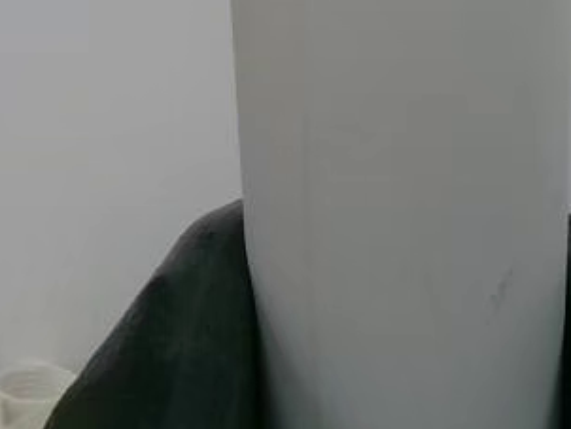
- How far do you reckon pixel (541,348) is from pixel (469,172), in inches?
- 0.7 in
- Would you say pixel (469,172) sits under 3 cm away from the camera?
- No
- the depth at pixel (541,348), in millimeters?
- 69 mm
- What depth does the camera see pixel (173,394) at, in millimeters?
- 60 mm
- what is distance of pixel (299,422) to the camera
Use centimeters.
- 7.2 cm
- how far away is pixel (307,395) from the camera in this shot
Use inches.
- 2.8 in
